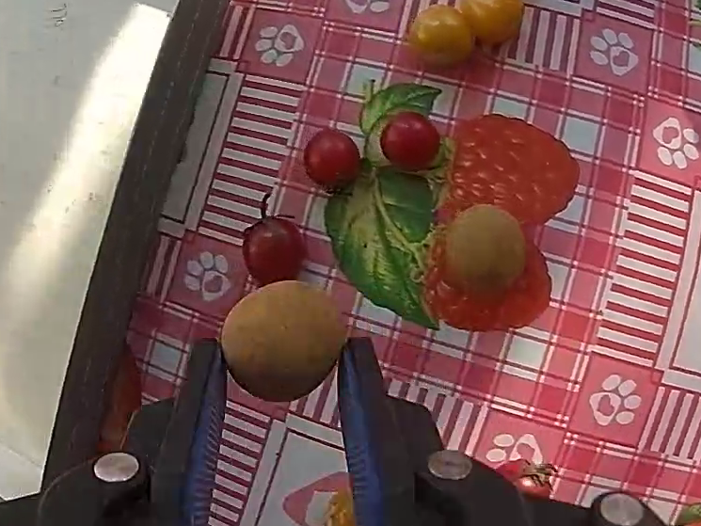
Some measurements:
[request] Estimate the red cherry tomato at <331, 157>'s real width, not how big it looks in the image.
[reply] 20 mm
[request] Distance from camera: which is greater, the white rectangular tray or the red cherry tomato at <331, 157>?
[reply] the white rectangular tray
